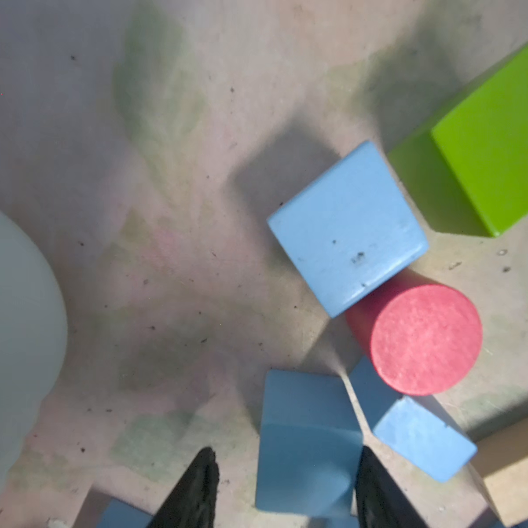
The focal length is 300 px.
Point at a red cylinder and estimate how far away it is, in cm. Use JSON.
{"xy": [415, 323], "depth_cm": 7.6}
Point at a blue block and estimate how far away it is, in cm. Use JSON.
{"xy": [347, 229], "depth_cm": 7.3}
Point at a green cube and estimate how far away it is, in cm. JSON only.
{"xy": [506, 144], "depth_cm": 6.8}
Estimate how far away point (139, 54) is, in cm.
8.5
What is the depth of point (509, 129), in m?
0.067
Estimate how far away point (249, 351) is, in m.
0.106
